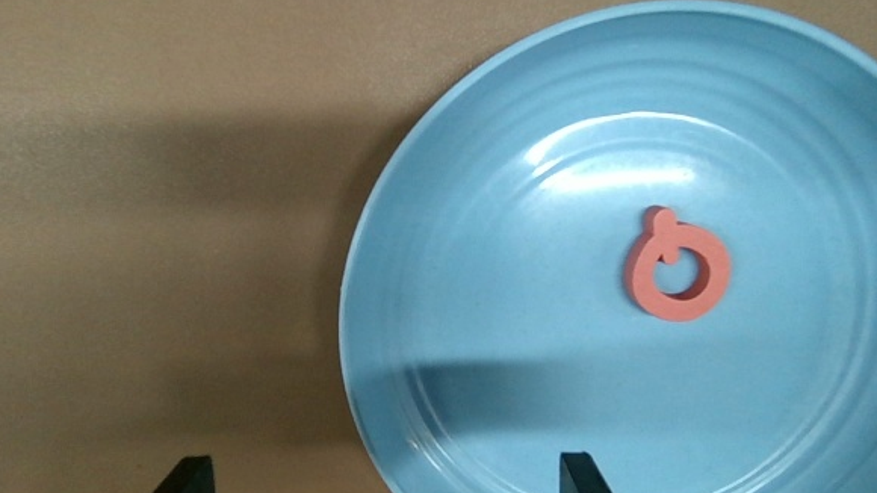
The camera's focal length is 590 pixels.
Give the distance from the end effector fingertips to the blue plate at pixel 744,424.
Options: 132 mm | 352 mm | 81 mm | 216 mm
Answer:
132 mm
